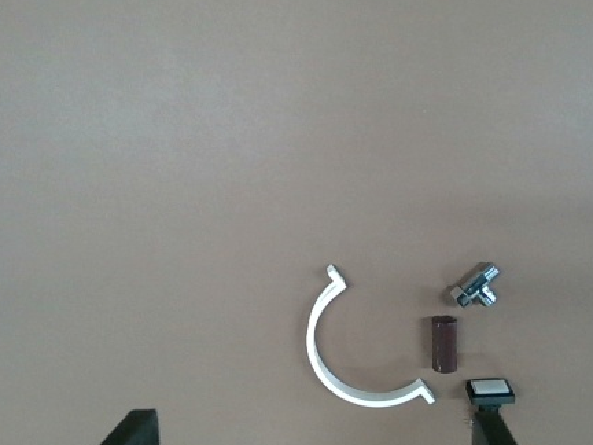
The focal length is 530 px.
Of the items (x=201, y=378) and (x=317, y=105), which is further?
(x=201, y=378)

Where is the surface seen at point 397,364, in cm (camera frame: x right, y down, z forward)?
(12.1, 17.1, 62.4)

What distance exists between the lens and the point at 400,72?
582 millimetres

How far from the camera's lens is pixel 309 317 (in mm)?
611

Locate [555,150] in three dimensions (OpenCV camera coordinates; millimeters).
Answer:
(292, -82, 577)

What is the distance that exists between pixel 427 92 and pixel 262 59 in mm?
184

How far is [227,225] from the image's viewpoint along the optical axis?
2.036 feet

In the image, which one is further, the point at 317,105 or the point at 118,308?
the point at 118,308

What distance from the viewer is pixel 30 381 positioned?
2.186ft

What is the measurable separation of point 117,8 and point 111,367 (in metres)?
0.409

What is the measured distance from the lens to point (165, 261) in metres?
0.633

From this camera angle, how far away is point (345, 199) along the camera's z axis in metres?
0.605

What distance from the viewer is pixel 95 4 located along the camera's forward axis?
0.601 m

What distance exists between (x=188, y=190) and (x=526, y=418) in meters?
0.488

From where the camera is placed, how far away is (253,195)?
2.013 feet

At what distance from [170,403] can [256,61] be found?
0.415 m

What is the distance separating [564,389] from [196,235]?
1.566ft

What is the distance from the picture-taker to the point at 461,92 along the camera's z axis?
1.899ft

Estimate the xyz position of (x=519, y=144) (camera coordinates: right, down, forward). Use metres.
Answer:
(0.251, -0.087, 0.580)

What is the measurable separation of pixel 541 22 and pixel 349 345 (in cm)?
42.3

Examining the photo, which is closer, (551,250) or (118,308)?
(551,250)
